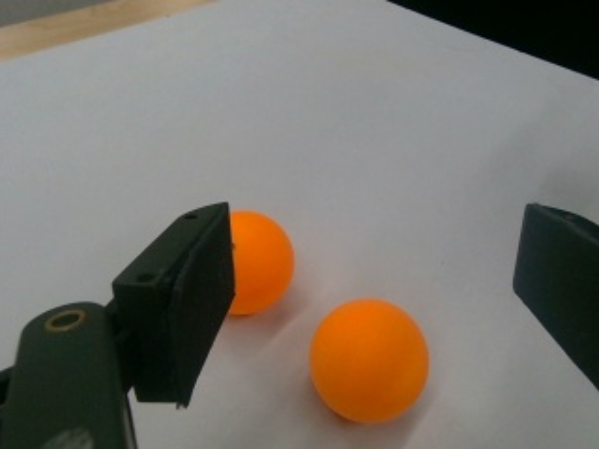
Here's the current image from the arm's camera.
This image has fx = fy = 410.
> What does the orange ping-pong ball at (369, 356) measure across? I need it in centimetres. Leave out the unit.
3.7
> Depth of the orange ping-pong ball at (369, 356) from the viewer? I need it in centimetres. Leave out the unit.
12.2
